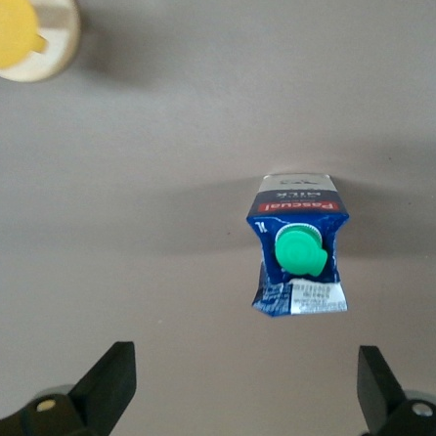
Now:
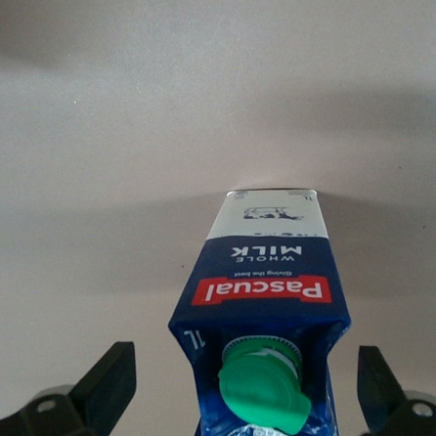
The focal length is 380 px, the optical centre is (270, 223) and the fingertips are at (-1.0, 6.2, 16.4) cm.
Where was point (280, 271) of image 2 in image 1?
[307, 200]
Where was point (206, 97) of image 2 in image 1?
[252, 107]
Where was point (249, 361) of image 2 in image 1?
[291, 235]
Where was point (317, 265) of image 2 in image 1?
[330, 198]
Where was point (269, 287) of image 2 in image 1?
[302, 205]
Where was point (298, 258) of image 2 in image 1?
[318, 196]
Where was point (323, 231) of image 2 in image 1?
[333, 189]
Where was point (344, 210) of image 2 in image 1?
[350, 192]
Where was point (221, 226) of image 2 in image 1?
[266, 187]
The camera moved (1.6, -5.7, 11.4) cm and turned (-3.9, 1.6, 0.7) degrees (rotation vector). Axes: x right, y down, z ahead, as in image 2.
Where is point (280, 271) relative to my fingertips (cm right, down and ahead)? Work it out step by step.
In image 1: (307, 200)
Lens distortion: small
Without the rotation = (307, 200) rotated by (3.9, -1.6, -0.7) degrees = (296, 174)
Parallax in y = 174 - 271 = -97 px
Pixels from centre = 174 - 223 = -49 px
Depth = (focal length · move down - pixels from centre · move ahead) / parallax = (380 · (-5.7) - (-49) · 11.4) / (-97) = (-2166 - (-558.6)) / (-97) = -1607.4 / (-97) = 16.6 cm
Right of the camera = (x - centre x) · depth / focal length = (280 - 270) · 16.6 / 380 = 0.4 cm
Down from the camera = (y - centre y) · depth / focal length = (271 - 223) · 16.6 / 380 = 2.1 cm
Offset = (right, down, depth) - fingertips = (0.4, 2.1, 16.6) - (-1.0, 6.2, 16.4) = (1.4, -4.1, 0.2) cm
Between the fingers? no
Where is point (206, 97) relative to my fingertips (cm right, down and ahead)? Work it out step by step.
In image 1: (252, 107)
Lens distortion: small
Without the rotation = (252, 107) rotated by (3.9, -1.6, -0.7) degrees = (239, 78)
Parallax in x = 239 - 206 = 33 px
Pixels from centre = 239 - 270 = -31 px
Depth = (focal length · move right - pixels from centre · move ahead) / parallax = (380 · 1.6 - (-31) · 11.4) / 33 = (608 - (-353.4)) / 33 = 961.4 / 33 = 29.1 cm
Right of the camera = (x - centre x) · depth / focal length = (206 - 270) · 29.1 / 380 = -4.9 cm
Down from the camera = (y - centre y) · depth / focal length = (97 - 223) · 29.1 / 380 = -9.6 cm
Offset = (right, down, depth) - fingertips = (-4.9, -9.6, 29.1) - (-1.0, 6.2, 16.4) = (-3.9, -15.8, 12.7) cm
Between the fingers? no
